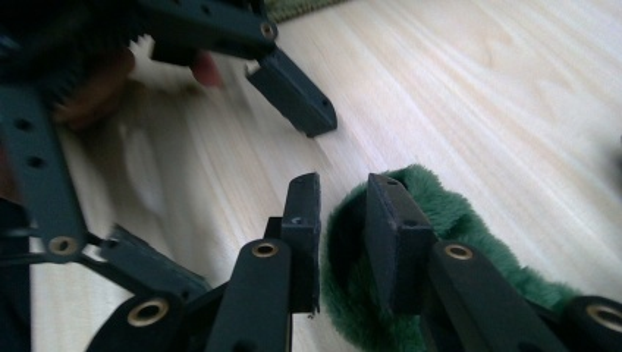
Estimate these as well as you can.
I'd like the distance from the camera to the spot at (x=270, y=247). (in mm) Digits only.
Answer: 68
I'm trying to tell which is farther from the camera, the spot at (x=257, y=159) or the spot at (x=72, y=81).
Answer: spot at (x=257, y=159)
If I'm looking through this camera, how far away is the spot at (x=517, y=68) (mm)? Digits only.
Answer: 165
